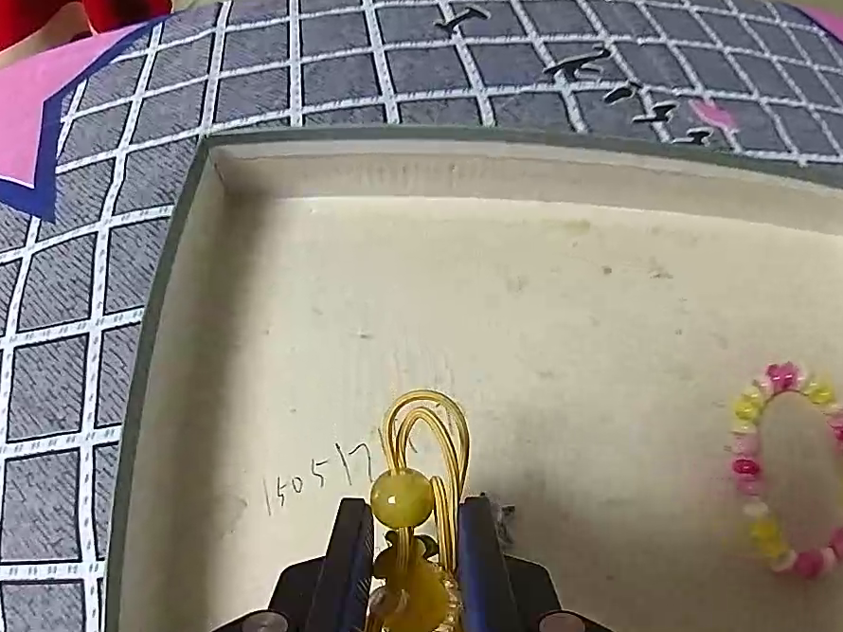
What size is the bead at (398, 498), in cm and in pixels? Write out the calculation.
Physical size ~ 1.3 cm
Edge pixels: (370, 498), (433, 498)
Size in the image = 433 - 370 = 63 px
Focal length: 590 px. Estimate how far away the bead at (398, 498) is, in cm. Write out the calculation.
Depth = focal length * physical size / size in the image = 590 * 1.3 / 63 = 12.2 cm
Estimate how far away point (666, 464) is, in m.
0.17
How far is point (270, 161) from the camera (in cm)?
18.9
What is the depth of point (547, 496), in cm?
16.1
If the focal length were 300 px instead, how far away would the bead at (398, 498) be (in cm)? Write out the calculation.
Depth = focal length * physical size / size in the image = 300 * 1.3 / 63 = 6.2 cm
